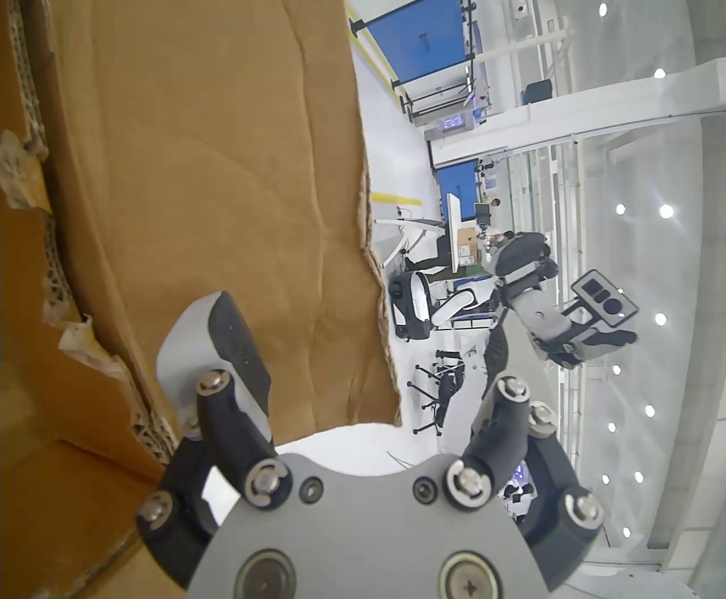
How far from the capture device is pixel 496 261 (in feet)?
0.89

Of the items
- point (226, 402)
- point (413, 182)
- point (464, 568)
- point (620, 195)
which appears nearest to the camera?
point (464, 568)

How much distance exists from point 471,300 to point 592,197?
4619 mm

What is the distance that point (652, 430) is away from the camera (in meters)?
4.43

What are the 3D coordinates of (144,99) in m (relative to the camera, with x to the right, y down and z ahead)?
(-0.098, -0.087, 0.109)

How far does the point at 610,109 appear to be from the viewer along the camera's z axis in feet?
11.10

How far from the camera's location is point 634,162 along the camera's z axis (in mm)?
4377

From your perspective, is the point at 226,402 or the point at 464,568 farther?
the point at 226,402

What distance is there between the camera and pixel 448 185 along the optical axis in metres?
5.13

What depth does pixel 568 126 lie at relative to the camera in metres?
3.76

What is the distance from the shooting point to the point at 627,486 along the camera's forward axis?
486.5 centimetres

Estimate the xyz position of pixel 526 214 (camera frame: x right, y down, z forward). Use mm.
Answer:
(3255, -1775, 5546)

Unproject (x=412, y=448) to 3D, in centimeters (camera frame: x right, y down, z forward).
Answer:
(47.5, 164.5, 295.7)

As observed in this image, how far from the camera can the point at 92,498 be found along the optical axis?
0.412ft

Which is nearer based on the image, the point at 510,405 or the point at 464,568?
the point at 464,568

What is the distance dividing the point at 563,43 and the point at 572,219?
3.08 metres

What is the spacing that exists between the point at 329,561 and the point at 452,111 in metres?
5.18

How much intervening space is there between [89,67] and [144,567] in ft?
0.69

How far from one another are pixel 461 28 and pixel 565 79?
10.661 ft

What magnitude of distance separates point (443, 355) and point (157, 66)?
4358mm

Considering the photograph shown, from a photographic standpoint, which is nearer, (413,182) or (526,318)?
(526,318)

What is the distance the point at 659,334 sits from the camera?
4295mm

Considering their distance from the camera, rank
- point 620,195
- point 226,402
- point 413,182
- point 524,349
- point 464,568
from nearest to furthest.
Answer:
point 464,568
point 226,402
point 524,349
point 413,182
point 620,195
